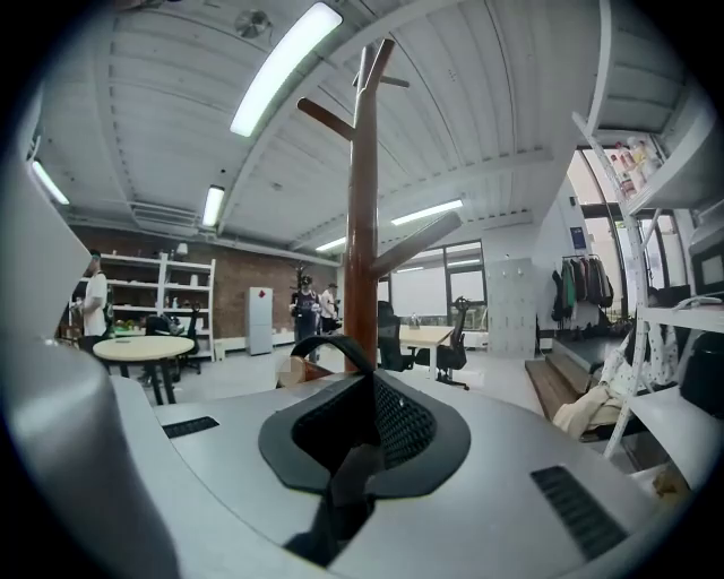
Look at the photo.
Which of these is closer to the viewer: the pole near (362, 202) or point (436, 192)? The pole near (362, 202)
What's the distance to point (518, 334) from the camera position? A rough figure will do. 2.4 meters
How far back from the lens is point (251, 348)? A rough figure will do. 3.3 meters
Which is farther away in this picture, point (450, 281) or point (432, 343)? Point (450, 281)
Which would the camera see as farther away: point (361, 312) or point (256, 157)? Point (256, 157)
